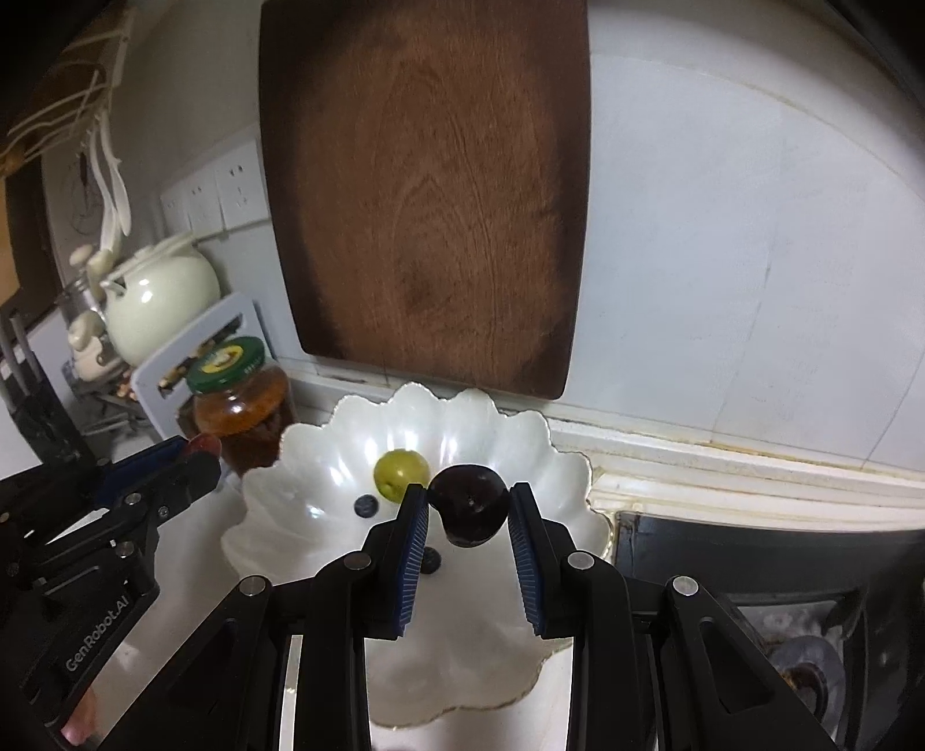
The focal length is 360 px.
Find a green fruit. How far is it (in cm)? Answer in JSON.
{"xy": [399, 468], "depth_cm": 28.5}
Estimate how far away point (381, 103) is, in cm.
17.6
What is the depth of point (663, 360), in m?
0.259
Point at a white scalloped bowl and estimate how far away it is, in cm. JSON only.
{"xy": [470, 650], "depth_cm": 20.0}
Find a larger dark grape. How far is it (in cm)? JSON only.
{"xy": [470, 496], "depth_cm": 11.3}
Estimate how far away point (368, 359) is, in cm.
32.1
